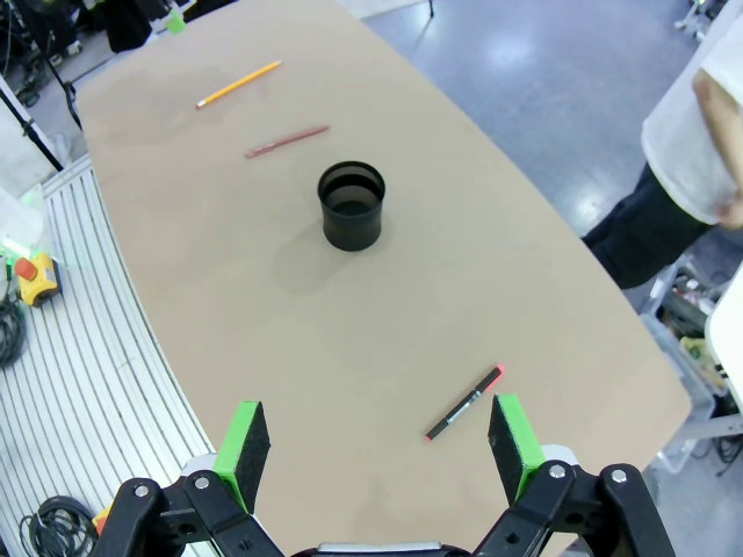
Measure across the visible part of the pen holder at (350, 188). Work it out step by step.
Real span ≈ 12.1 cm
Opposite edges: (351, 161), (351, 251)
Apparent span = 251 - 161 = 90 px
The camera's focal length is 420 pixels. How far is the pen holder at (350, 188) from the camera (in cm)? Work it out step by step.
Depth = focal length · real span / apparent span = 420 · 12.1 / 90 = 56.5 cm
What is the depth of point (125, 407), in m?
0.621
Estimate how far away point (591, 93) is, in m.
2.029
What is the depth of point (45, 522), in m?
0.500
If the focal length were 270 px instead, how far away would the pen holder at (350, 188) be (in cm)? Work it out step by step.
Depth = focal length · real span / apparent span = 270 · 12.1 / 90 = 36.3 cm
